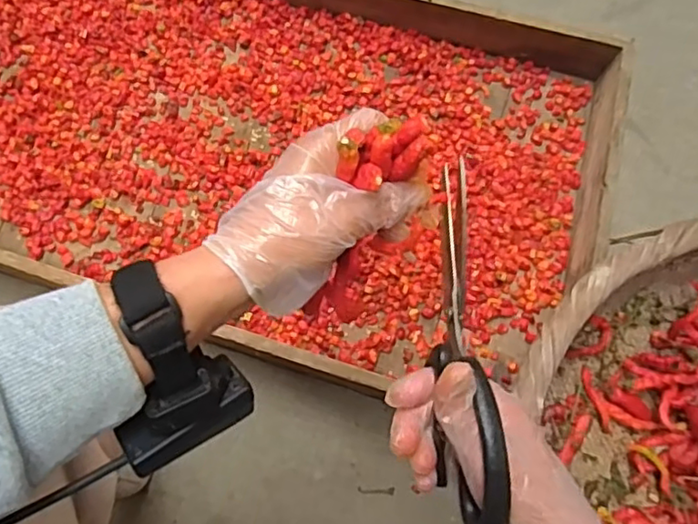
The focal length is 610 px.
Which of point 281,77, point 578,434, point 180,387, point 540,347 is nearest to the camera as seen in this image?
point 180,387

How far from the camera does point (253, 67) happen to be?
0.804 m

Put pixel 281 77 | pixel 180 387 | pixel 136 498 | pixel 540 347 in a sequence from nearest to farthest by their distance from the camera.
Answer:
pixel 180 387 → pixel 540 347 → pixel 136 498 → pixel 281 77

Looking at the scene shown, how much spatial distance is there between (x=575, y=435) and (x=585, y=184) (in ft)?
1.000

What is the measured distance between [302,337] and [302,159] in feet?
1.395

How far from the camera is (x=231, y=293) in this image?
0.294 m

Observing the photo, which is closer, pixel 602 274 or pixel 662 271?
pixel 602 274

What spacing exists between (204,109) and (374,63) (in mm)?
242

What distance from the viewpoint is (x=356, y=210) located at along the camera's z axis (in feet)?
1.017

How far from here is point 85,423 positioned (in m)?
0.278

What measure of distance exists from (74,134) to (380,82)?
0.416 metres

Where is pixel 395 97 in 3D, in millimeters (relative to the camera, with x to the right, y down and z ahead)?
(60, -223, 806)

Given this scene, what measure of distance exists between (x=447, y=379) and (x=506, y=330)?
0.452 meters

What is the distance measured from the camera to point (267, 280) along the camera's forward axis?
11.65 inches

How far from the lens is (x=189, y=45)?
80.8cm

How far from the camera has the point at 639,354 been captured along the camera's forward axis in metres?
0.652

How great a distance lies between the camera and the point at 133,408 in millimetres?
294

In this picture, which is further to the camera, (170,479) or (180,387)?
(170,479)

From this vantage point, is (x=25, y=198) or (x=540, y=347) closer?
(x=540, y=347)

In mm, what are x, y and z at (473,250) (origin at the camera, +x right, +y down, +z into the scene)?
(146, -17, 750)

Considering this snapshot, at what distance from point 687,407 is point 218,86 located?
641 millimetres

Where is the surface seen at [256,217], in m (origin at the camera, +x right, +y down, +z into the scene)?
(-0.047, -0.023, 0.298)

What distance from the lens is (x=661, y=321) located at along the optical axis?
26.25 inches
